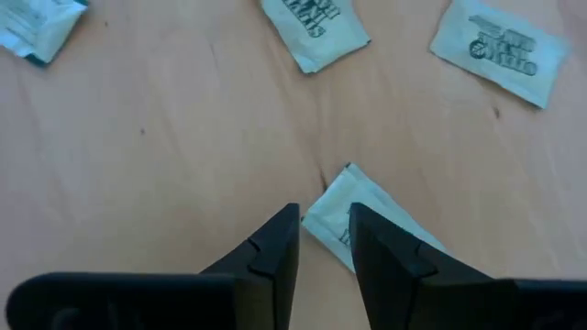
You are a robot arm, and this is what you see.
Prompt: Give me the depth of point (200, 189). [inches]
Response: 4.8 inches, roughly.

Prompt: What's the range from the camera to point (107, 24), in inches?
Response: Point (107, 24) sits about 4.9 inches away.

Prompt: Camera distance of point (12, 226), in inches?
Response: It's 4.5 inches away.

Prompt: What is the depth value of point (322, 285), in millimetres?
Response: Depth: 121 millimetres.

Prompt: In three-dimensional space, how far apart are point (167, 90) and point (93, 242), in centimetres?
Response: Straight line: 6.8 centimetres.

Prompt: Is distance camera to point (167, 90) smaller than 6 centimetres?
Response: no

